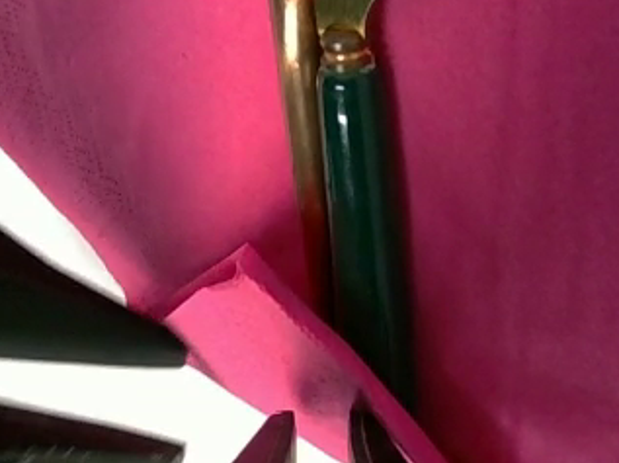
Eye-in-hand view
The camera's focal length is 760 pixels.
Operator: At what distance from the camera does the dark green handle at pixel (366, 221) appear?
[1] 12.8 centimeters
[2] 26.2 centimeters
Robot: 1
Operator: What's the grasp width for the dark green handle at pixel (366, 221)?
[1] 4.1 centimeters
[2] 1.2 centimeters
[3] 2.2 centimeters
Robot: 2
